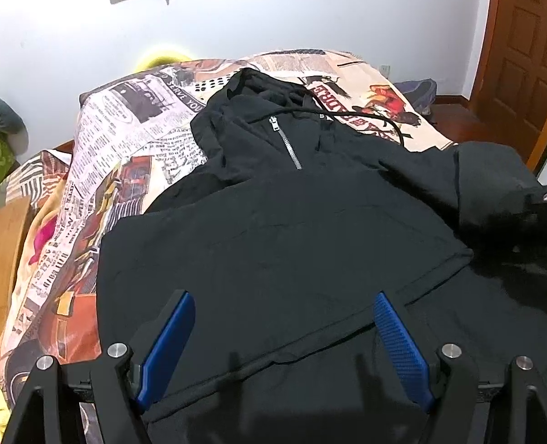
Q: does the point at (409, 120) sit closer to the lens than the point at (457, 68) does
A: Yes.
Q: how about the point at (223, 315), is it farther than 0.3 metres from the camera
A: No.
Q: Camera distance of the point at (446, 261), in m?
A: 0.229 metres.
